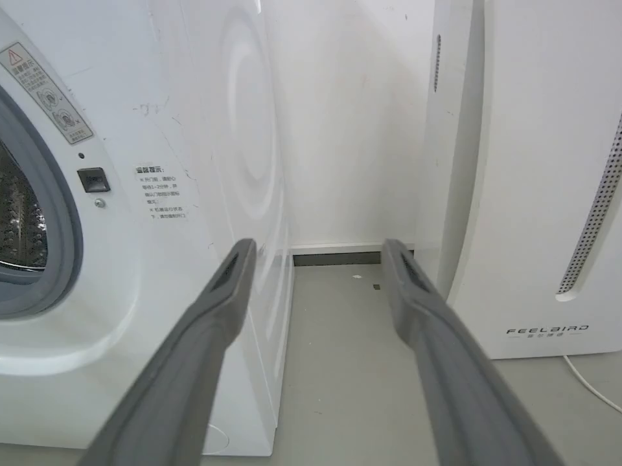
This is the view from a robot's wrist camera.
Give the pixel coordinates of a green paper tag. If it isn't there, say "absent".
absent
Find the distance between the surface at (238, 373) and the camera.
about 38.1 centimeters
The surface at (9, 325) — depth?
about 38.7 centimeters
